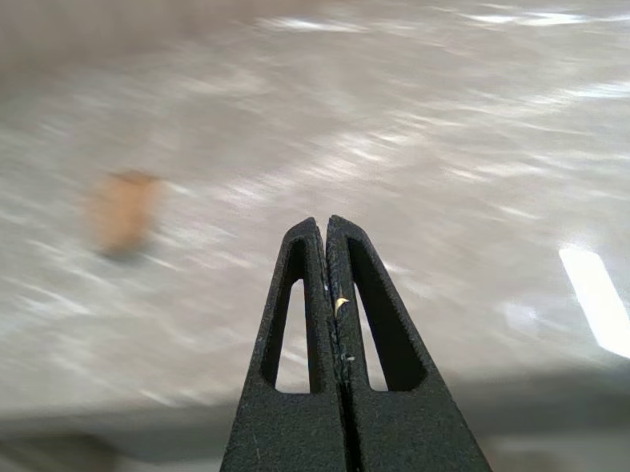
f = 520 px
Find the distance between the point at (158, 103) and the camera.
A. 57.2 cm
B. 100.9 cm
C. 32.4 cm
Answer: A.
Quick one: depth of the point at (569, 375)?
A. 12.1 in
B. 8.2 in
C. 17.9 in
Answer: A.
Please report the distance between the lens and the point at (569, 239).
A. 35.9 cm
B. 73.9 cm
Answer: A.
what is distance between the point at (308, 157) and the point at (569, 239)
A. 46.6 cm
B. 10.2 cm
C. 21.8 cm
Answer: C.
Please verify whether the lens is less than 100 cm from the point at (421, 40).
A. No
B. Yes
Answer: B.
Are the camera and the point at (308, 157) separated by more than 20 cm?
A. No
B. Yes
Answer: B.
